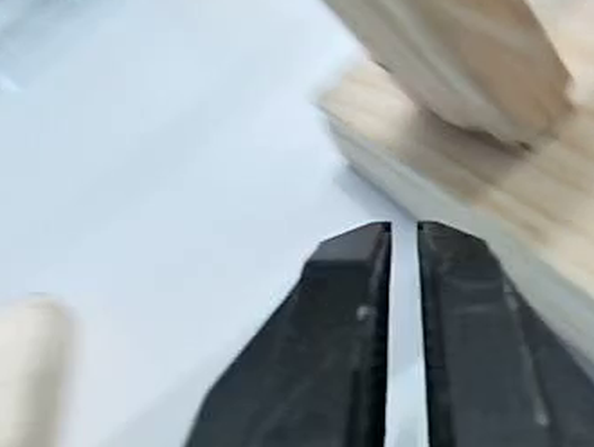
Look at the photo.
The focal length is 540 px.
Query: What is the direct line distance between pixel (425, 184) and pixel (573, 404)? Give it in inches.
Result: 2.6
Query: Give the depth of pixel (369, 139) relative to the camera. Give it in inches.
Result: 5.3
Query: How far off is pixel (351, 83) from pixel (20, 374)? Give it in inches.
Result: 5.3
